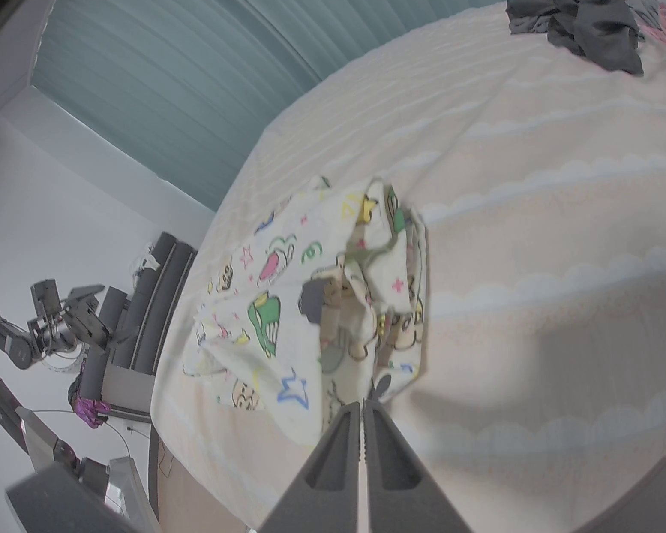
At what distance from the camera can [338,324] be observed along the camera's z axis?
105 millimetres

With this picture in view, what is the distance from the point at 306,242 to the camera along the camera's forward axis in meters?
0.156

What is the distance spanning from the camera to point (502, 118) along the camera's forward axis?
0.156 m

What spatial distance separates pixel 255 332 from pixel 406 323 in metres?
0.094

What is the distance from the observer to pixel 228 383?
0.623 ft

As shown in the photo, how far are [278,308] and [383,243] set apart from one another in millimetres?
74

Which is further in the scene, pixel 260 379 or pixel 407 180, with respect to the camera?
pixel 407 180

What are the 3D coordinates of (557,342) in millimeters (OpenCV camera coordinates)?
(109, 35, 72)

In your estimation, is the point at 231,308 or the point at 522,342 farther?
the point at 231,308

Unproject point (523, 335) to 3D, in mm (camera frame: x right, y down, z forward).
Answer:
(97, 34, 85)

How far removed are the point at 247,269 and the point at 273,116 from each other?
5.521ft

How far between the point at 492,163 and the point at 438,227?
0.075m

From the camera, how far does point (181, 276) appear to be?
1.829 m

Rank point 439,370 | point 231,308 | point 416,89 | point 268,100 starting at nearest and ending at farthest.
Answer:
1. point 439,370
2. point 231,308
3. point 416,89
4. point 268,100

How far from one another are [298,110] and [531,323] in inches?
40.70

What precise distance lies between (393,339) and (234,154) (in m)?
2.080

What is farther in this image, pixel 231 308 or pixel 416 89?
pixel 416 89

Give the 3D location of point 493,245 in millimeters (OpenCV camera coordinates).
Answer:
(101, -15, 120)

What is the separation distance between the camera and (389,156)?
0.235 metres

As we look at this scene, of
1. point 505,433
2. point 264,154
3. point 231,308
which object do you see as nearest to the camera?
point 505,433

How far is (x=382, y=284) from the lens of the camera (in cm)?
13.1

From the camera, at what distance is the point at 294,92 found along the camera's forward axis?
1.275 m

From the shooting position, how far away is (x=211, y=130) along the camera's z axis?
59.82 inches
